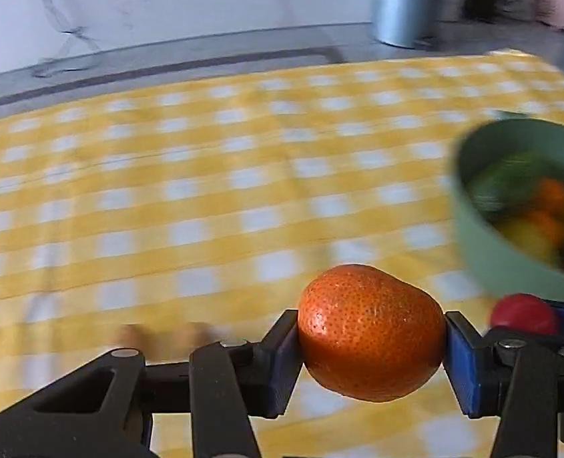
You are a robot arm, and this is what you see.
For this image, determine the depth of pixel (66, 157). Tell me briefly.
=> About 493 millimetres from the camera.
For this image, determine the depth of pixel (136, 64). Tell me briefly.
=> About 1559 millimetres from the camera.
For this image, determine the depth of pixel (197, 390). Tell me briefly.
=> About 87 millimetres from the camera.
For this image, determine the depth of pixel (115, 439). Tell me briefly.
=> About 69 millimetres from the camera.
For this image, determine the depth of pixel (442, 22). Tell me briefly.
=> About 1885 millimetres from the camera.
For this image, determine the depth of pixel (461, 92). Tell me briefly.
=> About 593 millimetres from the camera.
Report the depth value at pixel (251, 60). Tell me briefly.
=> About 1568 millimetres from the camera.
